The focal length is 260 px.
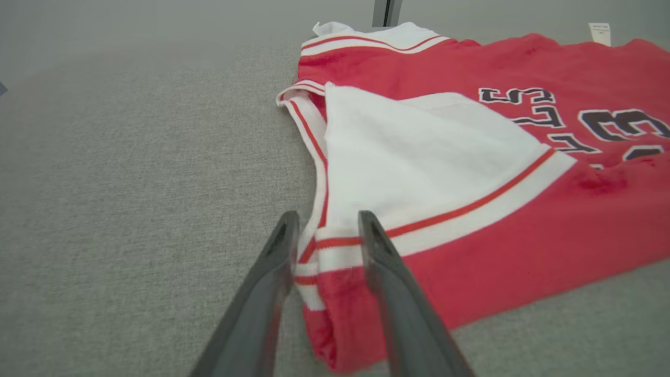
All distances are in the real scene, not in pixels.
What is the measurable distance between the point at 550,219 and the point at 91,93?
359 millimetres

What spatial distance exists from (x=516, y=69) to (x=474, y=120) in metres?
0.133

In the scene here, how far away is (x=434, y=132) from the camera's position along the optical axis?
153 mm

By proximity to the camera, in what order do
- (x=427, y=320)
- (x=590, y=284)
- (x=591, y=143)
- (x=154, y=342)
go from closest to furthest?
(x=427, y=320) → (x=154, y=342) → (x=590, y=284) → (x=591, y=143)

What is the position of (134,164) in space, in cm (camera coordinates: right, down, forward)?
(-12.4, -2.2, 15.5)

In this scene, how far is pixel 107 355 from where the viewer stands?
0.323ft

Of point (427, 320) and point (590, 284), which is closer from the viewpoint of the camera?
point (427, 320)

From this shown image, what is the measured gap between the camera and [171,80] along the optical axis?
0.732 ft

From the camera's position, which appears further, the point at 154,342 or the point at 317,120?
the point at 317,120

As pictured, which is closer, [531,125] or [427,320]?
[427,320]

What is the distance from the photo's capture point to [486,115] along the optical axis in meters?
0.168

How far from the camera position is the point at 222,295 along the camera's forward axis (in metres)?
0.112

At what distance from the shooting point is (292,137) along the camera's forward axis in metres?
0.169

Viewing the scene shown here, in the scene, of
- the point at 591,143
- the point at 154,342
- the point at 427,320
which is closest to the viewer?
the point at 427,320

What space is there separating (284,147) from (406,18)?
0.642m

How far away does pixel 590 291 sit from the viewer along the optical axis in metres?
0.124

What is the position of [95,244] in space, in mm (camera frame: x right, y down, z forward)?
(-121, 22, 124)

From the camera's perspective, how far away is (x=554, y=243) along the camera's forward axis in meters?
0.132

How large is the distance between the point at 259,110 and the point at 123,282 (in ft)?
0.440

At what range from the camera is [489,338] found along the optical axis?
0.109 meters

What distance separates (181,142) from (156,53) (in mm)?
192

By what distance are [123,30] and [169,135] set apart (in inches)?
24.55

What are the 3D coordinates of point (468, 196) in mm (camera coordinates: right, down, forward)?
(74, -2, 142)
